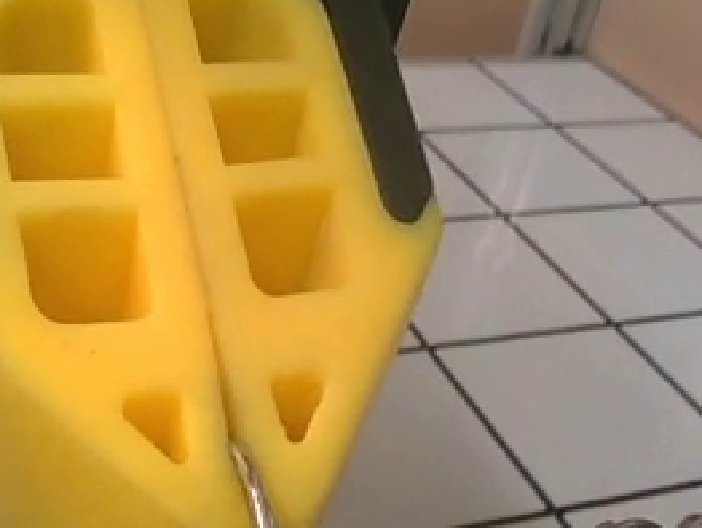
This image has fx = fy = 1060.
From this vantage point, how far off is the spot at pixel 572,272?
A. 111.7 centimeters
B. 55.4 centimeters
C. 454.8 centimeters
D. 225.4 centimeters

B. 55.4 centimeters

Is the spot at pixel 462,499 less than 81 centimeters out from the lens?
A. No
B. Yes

B. Yes

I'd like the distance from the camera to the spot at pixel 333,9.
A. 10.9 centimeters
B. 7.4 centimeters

A. 10.9 centimeters

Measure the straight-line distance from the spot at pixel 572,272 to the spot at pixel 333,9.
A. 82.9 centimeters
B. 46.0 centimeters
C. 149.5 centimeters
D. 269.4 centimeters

B. 46.0 centimeters

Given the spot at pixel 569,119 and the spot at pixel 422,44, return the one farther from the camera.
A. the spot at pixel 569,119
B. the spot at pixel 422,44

B. the spot at pixel 422,44

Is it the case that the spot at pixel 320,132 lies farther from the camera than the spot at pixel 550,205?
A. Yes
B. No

B. No

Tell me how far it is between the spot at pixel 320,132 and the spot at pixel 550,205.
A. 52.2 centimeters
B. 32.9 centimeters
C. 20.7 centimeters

A. 52.2 centimeters

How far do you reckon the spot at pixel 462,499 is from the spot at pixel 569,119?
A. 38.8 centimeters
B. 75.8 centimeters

A. 38.8 centimeters

